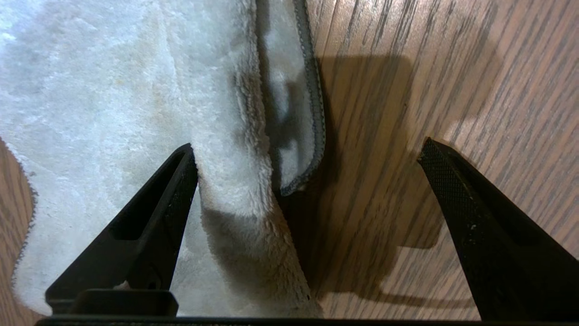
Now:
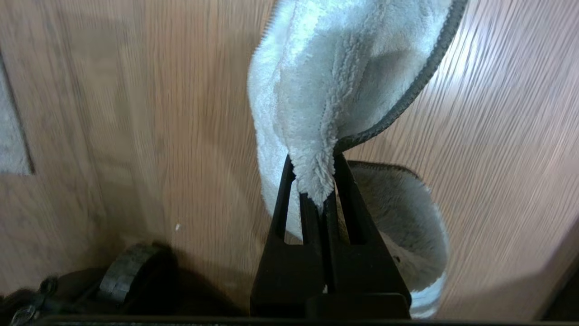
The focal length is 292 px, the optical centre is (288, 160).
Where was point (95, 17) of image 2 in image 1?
out of view
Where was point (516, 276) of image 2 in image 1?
out of view
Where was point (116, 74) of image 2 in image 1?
out of view
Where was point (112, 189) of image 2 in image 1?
out of view
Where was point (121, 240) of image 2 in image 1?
out of view
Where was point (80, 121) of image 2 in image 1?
out of view
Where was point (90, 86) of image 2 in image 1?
out of view
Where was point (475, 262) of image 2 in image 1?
out of view
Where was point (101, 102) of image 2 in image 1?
out of view
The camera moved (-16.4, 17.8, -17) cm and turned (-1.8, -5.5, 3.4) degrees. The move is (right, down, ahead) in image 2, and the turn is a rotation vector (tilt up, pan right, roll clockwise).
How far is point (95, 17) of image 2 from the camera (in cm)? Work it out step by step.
Same point in image 1: out of view, so can't triangulate
Depth by eye ≈ 41.1 cm
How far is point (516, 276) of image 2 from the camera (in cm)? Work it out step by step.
Same point in image 1: out of view, so can't triangulate
Depth by eye ≈ 41.5 cm
